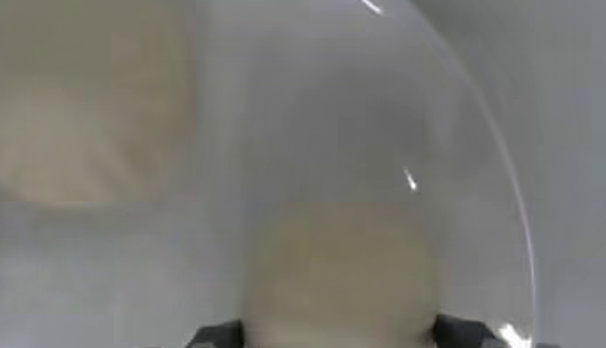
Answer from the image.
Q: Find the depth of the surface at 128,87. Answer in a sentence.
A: The distance from the camera to the surface at 128,87 is 20.7 centimetres.
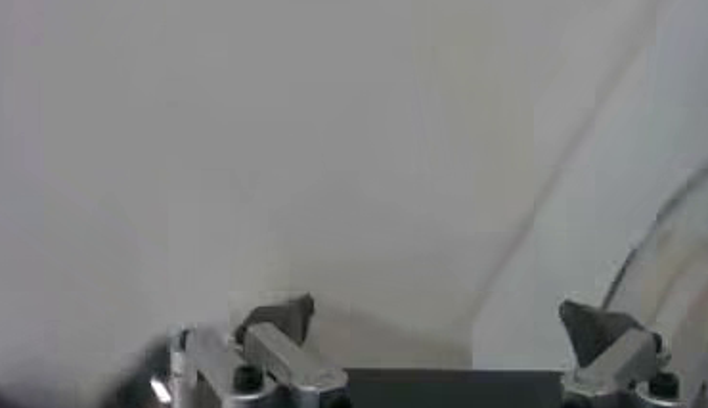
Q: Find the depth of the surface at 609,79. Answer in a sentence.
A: The distance from the camera to the surface at 609,79 is 55.6 centimetres.
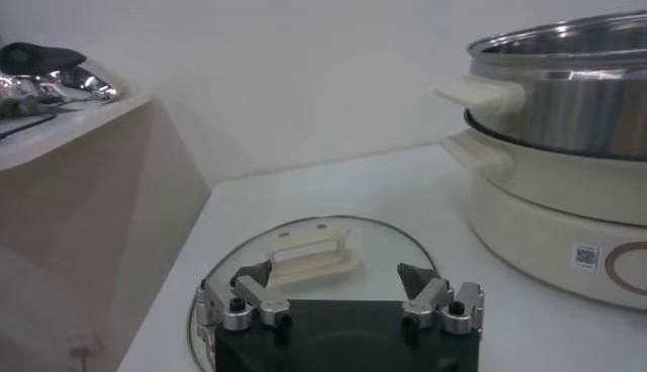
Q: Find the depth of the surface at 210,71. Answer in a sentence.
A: The distance from the camera to the surface at 210,71 is 61.6 centimetres.
